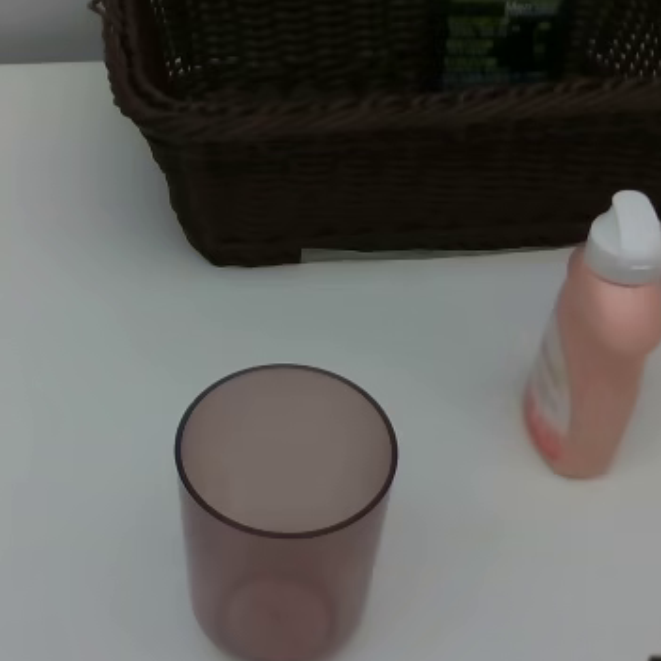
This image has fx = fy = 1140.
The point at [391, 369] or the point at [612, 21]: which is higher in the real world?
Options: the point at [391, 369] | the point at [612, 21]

the point at [612, 21]

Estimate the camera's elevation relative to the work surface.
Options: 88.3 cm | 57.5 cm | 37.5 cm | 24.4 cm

37.5 cm

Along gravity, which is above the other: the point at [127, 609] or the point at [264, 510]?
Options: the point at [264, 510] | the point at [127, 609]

the point at [264, 510]

